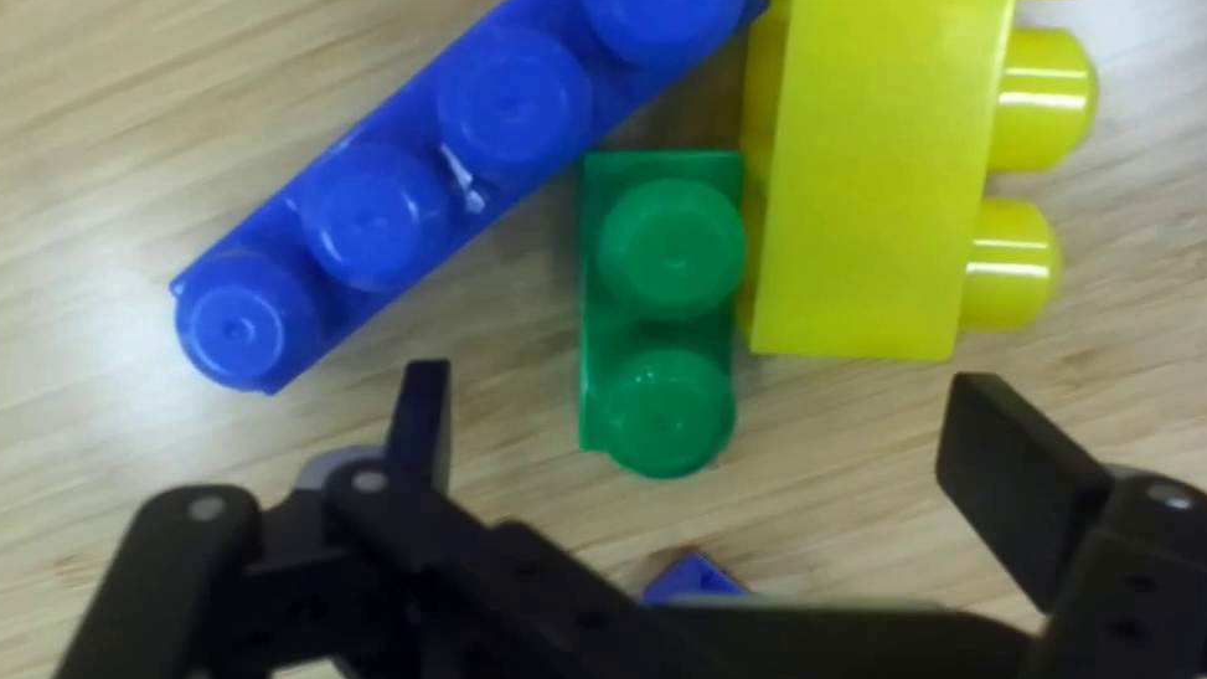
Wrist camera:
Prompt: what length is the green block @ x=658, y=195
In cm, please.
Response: Roughly 6.2 cm.

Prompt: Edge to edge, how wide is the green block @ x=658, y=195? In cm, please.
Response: My estimate is 3.0 cm.

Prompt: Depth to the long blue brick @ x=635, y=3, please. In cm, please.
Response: Estimated at 14.6 cm.

